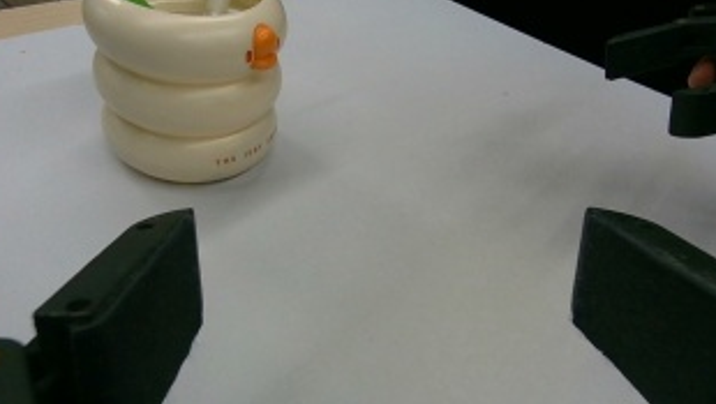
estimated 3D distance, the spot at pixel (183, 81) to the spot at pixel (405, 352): 0.17 m
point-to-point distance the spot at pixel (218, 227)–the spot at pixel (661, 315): 0.23 m
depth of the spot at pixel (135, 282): 0.07 m
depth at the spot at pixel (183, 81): 0.24 m
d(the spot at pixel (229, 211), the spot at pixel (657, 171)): 0.33 m
